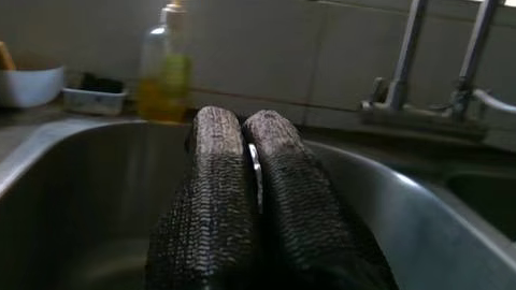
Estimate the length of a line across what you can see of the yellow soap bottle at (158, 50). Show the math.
Physical size ~ 6.3 cm
Edge pixels: (142, 49), (187, 52)
Apparent size = sqrt((187 - 142)**2 + (52 - 49)**2) = 45 px
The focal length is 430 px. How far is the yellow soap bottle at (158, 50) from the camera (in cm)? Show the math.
Distance from the camera = focal length * physical size / apparent size = 430 * 6.3 / 45 = 60.2 cm
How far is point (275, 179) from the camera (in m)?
0.07
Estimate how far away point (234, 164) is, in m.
0.07
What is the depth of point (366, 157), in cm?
58.4
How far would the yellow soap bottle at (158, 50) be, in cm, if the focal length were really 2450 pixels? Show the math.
Distance from the camera = focal length * physical size / apparent size = 2450 * 6.3 / 45 = 343.0 cm
